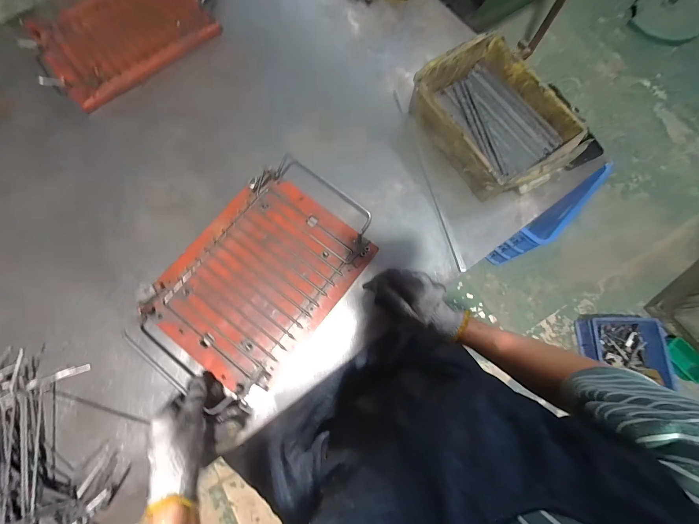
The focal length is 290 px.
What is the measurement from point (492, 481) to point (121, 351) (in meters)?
0.507

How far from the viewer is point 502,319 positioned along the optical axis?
114.2cm

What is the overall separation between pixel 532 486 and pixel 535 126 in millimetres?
510

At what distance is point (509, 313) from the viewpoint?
115.0cm

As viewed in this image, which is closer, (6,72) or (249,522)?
(6,72)

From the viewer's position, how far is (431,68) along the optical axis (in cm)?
48.5

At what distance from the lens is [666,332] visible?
43.93 inches

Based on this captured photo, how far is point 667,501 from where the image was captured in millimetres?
157

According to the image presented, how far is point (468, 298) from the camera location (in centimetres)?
115.9

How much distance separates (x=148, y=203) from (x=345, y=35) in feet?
1.627

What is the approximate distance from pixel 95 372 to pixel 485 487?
52.6 centimetres

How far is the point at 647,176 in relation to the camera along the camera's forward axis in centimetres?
128.8

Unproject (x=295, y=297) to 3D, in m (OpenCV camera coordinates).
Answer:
(-0.084, 0.055, 0.456)

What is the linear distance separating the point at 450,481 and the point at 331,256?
12.61 inches

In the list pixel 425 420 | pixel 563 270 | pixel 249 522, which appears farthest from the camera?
pixel 563 270

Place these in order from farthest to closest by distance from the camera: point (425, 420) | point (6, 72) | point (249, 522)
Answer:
point (249, 522) > point (6, 72) > point (425, 420)

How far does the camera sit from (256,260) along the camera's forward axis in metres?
0.467

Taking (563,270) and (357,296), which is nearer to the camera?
(357,296)

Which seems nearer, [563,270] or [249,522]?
[249,522]

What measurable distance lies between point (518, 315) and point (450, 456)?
1.082 metres

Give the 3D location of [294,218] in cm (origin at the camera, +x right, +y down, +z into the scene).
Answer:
(-9.1, -7.1, 48.6)

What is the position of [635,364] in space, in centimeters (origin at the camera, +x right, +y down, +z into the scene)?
(102.9, 37.1, 106.2)

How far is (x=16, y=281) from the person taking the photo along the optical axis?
46.7 centimetres
